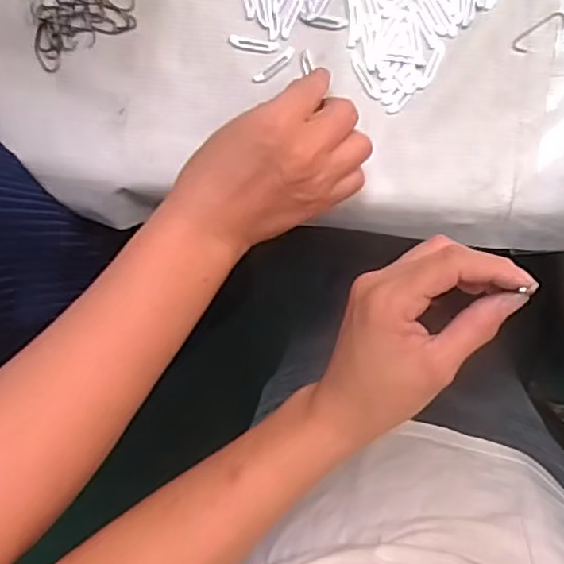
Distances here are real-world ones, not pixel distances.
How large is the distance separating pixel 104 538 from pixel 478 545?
0.656 feet

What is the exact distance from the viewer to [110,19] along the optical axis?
449 mm

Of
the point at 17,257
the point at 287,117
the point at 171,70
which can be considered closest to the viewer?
the point at 287,117

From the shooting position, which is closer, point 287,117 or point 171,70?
point 287,117

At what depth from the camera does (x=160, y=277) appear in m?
0.348

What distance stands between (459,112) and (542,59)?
0.069m

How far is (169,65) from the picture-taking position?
0.446m

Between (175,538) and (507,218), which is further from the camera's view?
(507,218)

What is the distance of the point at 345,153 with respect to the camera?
1.189ft

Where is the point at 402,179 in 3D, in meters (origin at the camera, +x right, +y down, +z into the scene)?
(0.085, -0.071, 0.417)

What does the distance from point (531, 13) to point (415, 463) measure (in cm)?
31.8

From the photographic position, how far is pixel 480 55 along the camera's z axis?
40.6 cm

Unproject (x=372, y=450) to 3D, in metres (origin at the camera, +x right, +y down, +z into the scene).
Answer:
(0.063, 0.114, 0.419)

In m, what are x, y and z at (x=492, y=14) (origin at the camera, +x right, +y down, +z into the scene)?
(0.147, -0.186, 0.403)

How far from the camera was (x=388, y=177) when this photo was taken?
1.375 feet

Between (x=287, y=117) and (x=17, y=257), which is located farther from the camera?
(x=17, y=257)

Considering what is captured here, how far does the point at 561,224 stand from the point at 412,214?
0.354ft

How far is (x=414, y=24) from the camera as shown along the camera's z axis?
41.3 cm

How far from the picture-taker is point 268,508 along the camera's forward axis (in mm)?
319

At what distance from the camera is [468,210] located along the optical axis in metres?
0.419

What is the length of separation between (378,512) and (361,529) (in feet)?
0.046

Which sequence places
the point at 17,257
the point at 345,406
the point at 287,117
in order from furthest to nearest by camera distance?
the point at 17,257 → the point at 287,117 → the point at 345,406
